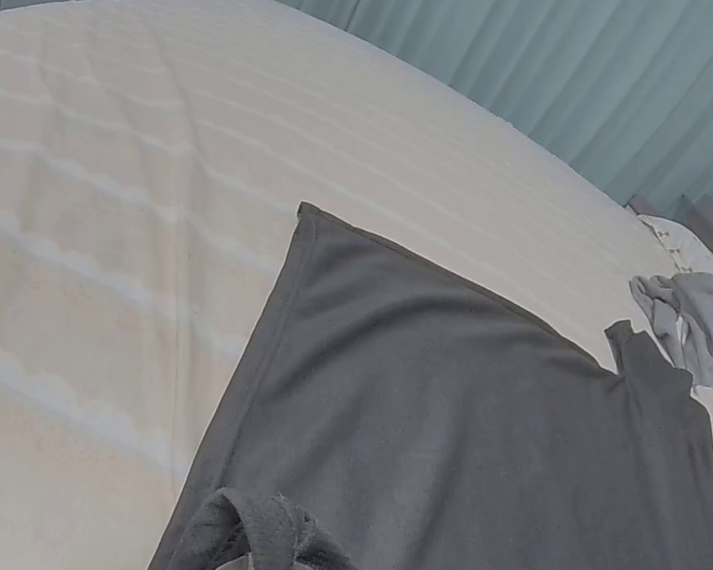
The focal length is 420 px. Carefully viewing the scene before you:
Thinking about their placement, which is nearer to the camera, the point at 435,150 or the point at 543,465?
the point at 543,465

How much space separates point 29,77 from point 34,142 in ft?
0.439

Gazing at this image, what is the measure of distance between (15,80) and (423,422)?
458mm

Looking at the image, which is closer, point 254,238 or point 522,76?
point 254,238

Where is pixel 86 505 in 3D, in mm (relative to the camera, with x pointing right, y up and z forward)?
(-105, -85, 129)

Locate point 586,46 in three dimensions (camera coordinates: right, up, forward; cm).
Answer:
(85.6, 87.4, 141.3)

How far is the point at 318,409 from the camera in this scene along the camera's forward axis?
21.3cm

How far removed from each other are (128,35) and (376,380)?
56.4 centimetres

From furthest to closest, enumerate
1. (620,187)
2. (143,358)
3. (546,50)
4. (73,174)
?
(620,187), (546,50), (73,174), (143,358)

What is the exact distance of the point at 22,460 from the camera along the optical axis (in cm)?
12.6

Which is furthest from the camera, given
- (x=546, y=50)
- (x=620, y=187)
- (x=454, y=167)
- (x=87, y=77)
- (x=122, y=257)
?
(x=620, y=187)

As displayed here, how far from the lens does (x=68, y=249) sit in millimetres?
208

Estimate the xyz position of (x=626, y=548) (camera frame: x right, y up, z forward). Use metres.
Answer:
(0.211, -0.181, 0.256)

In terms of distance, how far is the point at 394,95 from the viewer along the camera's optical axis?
0.807m

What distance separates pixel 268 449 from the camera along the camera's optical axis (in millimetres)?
183

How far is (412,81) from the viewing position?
3.330ft

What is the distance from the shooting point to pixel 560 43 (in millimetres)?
1423

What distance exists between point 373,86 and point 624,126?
1.312m

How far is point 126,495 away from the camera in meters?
0.140

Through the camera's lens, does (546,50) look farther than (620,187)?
No

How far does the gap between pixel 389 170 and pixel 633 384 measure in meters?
0.359

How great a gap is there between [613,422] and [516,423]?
0.148 m

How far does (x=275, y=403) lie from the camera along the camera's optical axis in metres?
0.204
